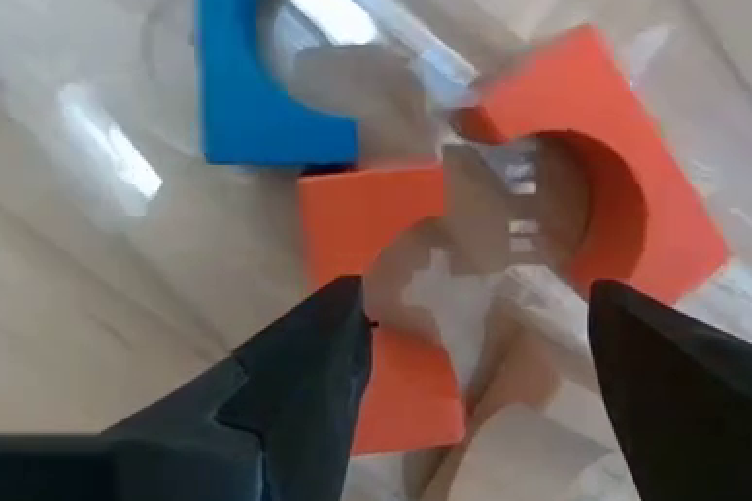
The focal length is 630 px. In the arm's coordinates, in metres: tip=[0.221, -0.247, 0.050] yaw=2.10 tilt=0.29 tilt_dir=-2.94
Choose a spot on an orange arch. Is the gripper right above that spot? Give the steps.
Orange arch: pixel (597, 183)
Going straight down, the gripper lands at: (448, 257)
Offset right in the picture: about 0.036 m
Offset up in the picture: about 0.018 m
Picture right, in the arm's axes = (cos(yaw), sin(yaw)) = (cos(2.10), sin(2.10)) = (-0.505, 0.863)
Picture up, in the arm's axes = (-sin(yaw), cos(yaw)) = (-0.863, -0.505)
Move = offset right * picture right + offset up * picture up = 0.036 * (-0.505, 0.863) + 0.018 * (-0.863, -0.505) = (-0.034, 0.022) m
Target = tip + move = (0.221, -0.247) + (-0.034, 0.022) = (0.187, -0.225) m
Length of the move = sqrt((-0.034)^2 + 0.022^2) = 0.040 m
Lined up (within 0.02 m)? 0.040 >= 0.02, so no
